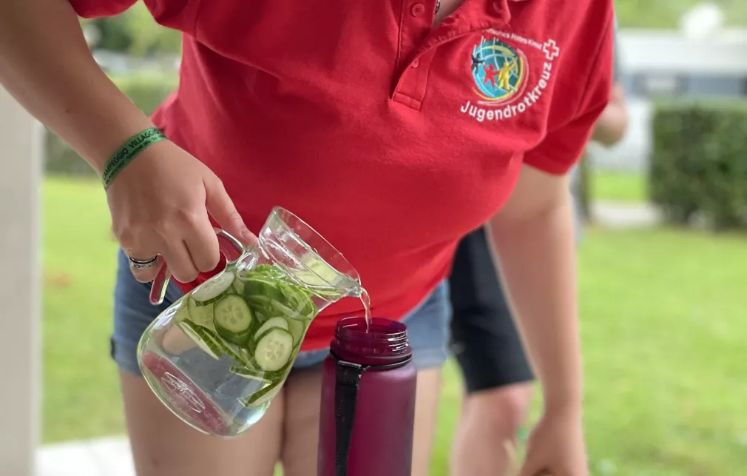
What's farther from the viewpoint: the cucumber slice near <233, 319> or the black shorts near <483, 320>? Between the cucumber slice near <233, 319> and the black shorts near <483, 320>, the object deeper in the scene is the black shorts.
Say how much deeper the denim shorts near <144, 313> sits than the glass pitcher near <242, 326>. The distance from the camera to the denim shorts near <144, 313> minus the distance to the glass pitcher near <242, 326> comes out to 25.0 centimeters.
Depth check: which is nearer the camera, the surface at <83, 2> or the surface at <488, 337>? Of the surface at <488, 337> and the surface at <83, 2>, the one nearer the lens is the surface at <83, 2>.
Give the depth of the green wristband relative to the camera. The range from the camera to the green wristband is 110.9 centimeters.
